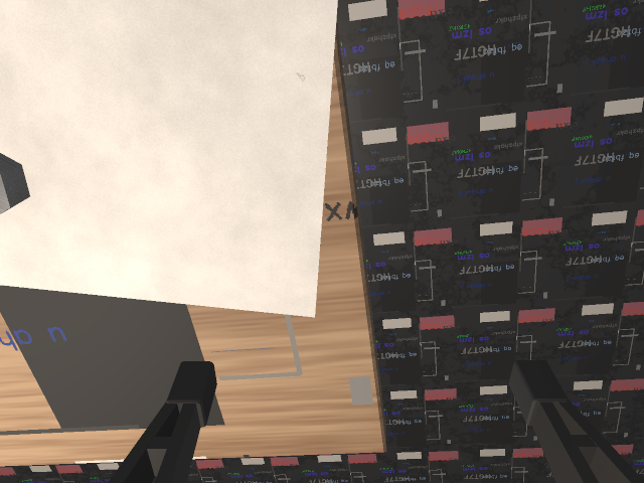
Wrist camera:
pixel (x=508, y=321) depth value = 1014 mm
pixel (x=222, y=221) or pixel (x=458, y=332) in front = pixel (x=222, y=221)
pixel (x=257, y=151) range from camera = 244 mm
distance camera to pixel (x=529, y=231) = 919 mm
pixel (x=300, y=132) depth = 238 mm
